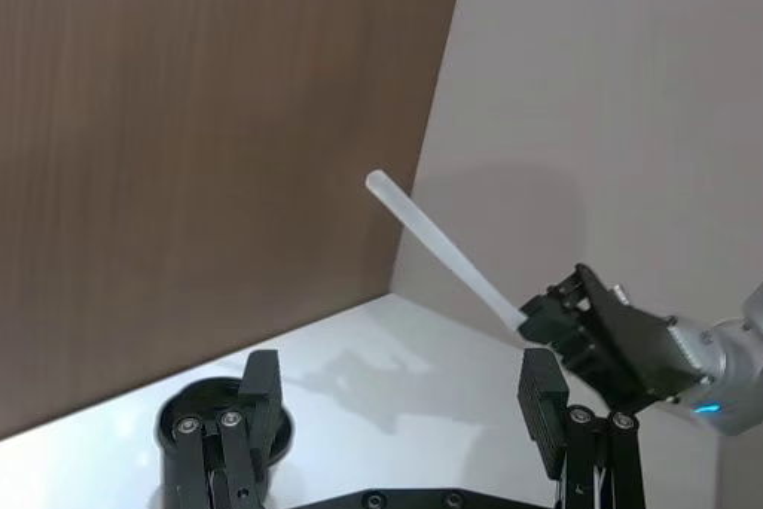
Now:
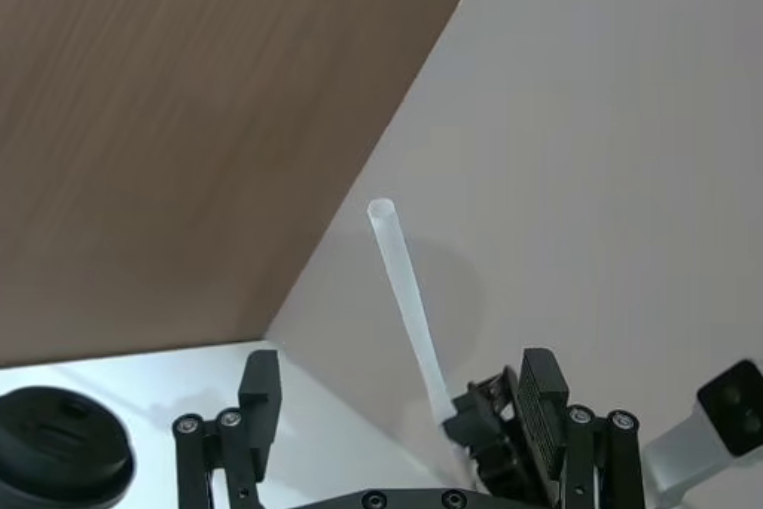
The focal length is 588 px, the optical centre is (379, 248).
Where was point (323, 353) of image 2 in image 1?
[445, 292]
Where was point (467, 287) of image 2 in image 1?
[563, 193]
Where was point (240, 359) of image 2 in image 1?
[371, 316]
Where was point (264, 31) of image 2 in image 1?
[295, 21]
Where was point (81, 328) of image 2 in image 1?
[227, 324]
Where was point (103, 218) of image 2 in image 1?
[214, 229]
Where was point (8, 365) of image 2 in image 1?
[181, 368]
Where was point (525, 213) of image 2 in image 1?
[601, 104]
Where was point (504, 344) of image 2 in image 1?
[615, 238]
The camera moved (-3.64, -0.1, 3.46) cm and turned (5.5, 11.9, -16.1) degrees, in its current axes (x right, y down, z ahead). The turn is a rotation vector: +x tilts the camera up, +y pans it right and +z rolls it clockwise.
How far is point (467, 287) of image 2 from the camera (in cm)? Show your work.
In image 1: (563, 193)
Lens distortion: small
Corrected for the turn = (563, 193) rotated by (-5.5, -11.9, 16.1) degrees = (437, 284)
Shift in x = 437 - 467 = -30 px
Pixels from centre = 437 - 379 = 58 px
Depth = (focal length × move right - pixels from centre × move ahead) / shift = (588 × (-3.64) - 58 × 3.46) / (-30) = (-2140.32 - 200.68) / (-30) = -2341 / (-30) = 78.0 cm
